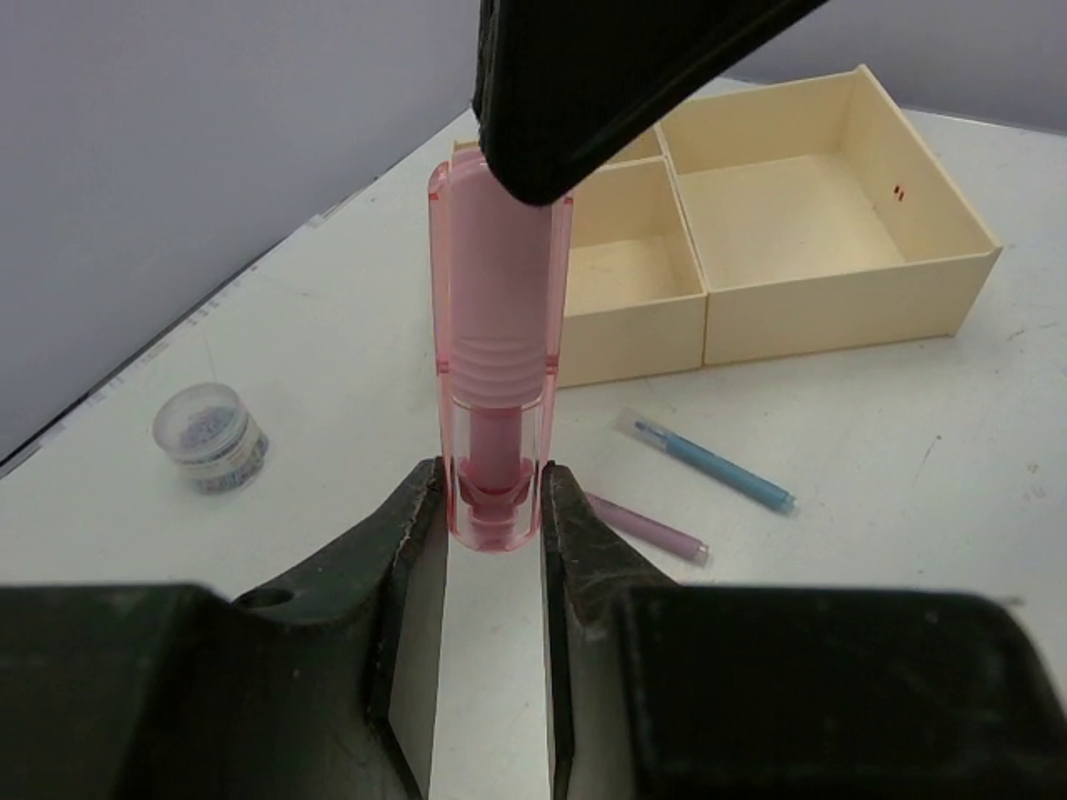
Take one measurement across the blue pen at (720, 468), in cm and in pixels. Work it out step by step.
Physical size ≈ 12.1 cm
Opposite edges: (619, 415), (793, 507)
Size in the image = √((793 − 619)² + (507 − 415)²) = 197 px
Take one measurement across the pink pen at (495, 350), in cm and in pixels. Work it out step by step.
Physical size ≈ 2.4 cm
Opposite edges: (437, 350), (557, 350)
Size in the image = 557 − 437 = 120 px
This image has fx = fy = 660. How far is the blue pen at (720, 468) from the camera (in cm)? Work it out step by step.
Distance from the camera = focal length × physical size / size in the image = 660 × 12.1 / 197 = 40.5 cm
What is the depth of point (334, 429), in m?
0.474
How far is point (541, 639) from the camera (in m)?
0.357
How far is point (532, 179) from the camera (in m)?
0.101
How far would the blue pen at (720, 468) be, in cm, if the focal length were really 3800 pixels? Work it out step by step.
Distance from the camera = focal length × physical size / size in the image = 3800 × 12.1 / 197 = 233.4 cm
